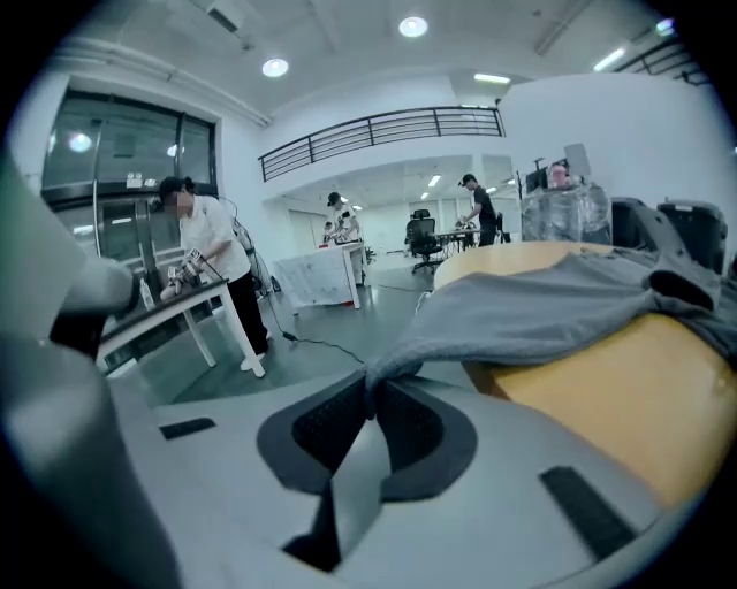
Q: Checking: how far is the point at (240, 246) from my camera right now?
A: 3.7 feet
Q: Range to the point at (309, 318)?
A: 6.9 feet
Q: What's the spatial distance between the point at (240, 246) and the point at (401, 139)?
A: 12.6 feet
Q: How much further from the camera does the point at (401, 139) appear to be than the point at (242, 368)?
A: 6.0 feet
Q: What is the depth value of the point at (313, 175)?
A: 11.8 feet
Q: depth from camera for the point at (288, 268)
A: 6.6 feet
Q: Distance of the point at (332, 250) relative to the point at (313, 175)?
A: 9.9 feet
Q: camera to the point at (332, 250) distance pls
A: 6.1 feet
